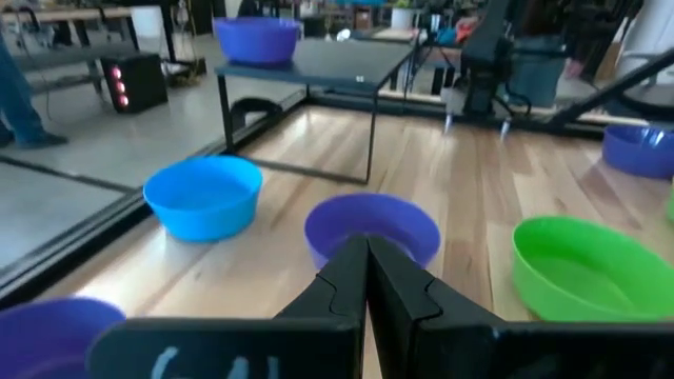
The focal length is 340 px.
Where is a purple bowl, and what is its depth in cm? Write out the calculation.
Location: (258, 38)
Endpoints: (219, 40), (296, 40)
Span in pixels = 296 - 219 = 77 px
Physical span ≈ 9.8 cm
Depth = focal length × physical span / span in pixels = 340 × 9.8 / 77 = 43.3 cm
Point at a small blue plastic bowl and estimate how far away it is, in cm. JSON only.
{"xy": [202, 193], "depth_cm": 39.8}
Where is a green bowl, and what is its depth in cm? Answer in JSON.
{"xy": [591, 278], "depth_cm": 30.7}
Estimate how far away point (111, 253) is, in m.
0.318
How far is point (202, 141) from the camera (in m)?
2.337
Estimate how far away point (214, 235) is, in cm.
33.6
